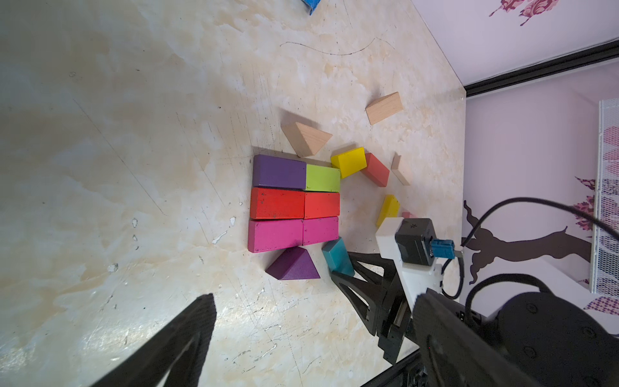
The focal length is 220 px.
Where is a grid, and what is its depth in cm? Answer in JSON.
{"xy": [294, 202], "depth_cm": 24.4}
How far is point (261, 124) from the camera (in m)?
0.234
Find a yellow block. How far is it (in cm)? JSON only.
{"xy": [348, 162], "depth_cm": 30.6}
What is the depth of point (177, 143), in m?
0.182
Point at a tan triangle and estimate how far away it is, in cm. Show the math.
Pixel: (307, 139)
Opposite edges: (297, 155), (308, 126)
Size in the image = √((308 − 297)² + (155 − 126)²) = 31 px
Physical size ≈ 3.6 cm
Distance from the camera = focal length × physical size ÷ size in the image = 220 × 3.6 ÷ 31 = 25.5 cm
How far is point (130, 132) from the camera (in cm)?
16.2
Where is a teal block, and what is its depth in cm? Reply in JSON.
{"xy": [337, 256], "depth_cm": 28.8}
